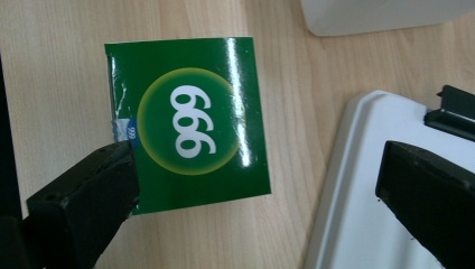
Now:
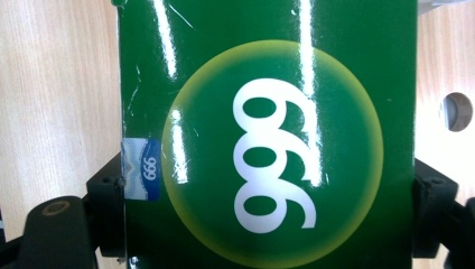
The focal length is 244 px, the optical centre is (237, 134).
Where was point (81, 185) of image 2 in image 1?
hidden
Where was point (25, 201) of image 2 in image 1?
hidden
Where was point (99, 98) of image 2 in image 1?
hidden
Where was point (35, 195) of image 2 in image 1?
hidden
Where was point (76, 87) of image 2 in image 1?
hidden
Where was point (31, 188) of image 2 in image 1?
hidden
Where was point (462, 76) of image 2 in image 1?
out of view
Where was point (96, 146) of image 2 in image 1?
hidden
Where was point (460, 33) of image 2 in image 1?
out of view
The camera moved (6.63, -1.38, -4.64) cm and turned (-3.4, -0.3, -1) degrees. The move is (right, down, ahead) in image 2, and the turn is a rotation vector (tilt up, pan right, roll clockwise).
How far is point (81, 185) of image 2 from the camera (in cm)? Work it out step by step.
In image 1: hidden, so can't triangulate
Estimated depth: about 23.5 cm
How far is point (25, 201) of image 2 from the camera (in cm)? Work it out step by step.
In image 1: hidden, so can't triangulate
Estimated depth: about 22.8 cm
